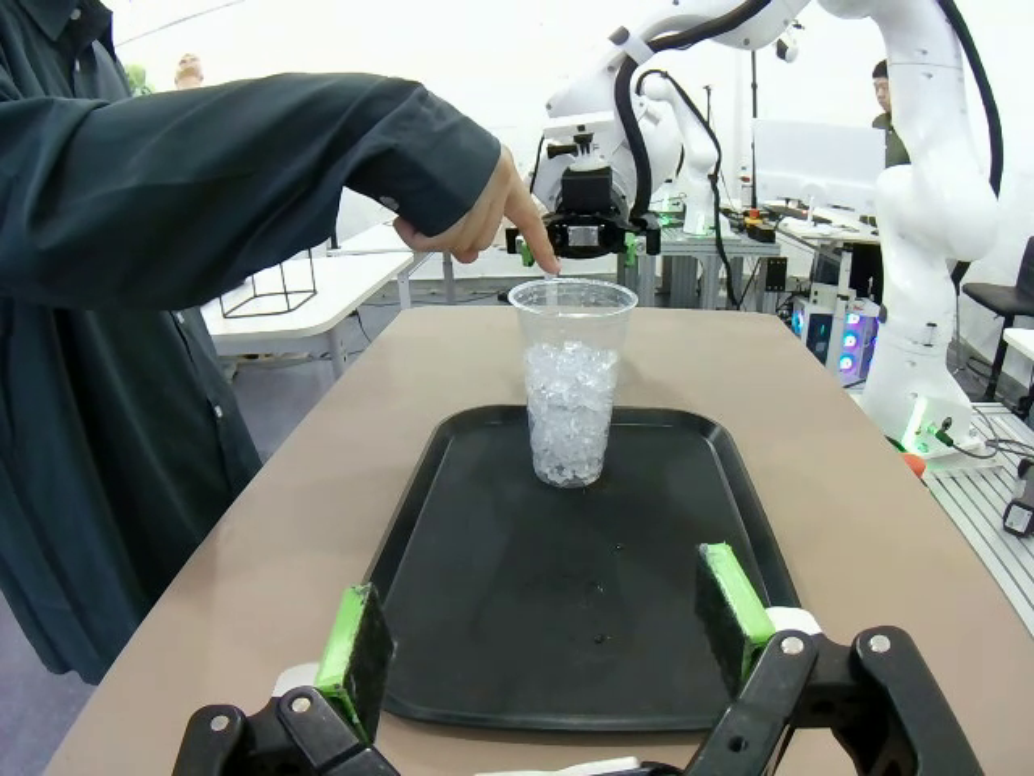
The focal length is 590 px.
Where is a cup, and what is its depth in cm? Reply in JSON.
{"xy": [572, 385], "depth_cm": 40.7}
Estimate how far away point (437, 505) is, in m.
0.44
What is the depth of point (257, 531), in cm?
41.3
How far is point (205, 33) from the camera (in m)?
2.97
